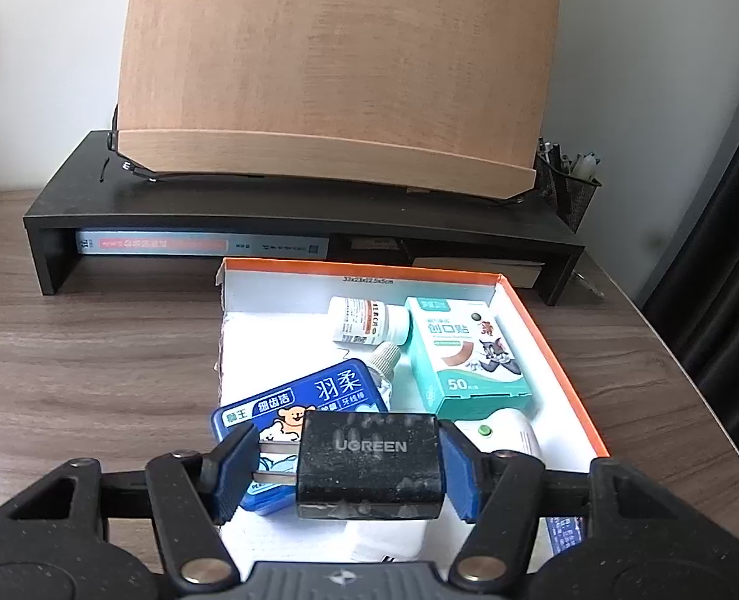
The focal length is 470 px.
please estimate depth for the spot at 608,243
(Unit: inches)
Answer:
Roughly 28.8 in from the viewpoint.
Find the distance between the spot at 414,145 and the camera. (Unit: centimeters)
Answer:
The depth is 39.9 cm.
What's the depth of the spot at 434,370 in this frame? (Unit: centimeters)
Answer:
Maybe 30.2 cm.
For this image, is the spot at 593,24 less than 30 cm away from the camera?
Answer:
Nope.
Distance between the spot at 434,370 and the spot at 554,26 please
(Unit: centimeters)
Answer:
Around 35.8 cm.
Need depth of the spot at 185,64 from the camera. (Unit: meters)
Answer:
Maybe 0.319 m.
